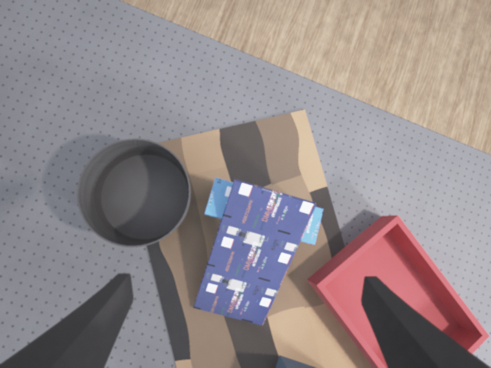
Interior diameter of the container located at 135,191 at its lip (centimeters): 10 cm
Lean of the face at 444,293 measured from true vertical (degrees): 0 degrees
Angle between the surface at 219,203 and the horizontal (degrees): 0 degrees
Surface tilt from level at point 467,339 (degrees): 90 degrees
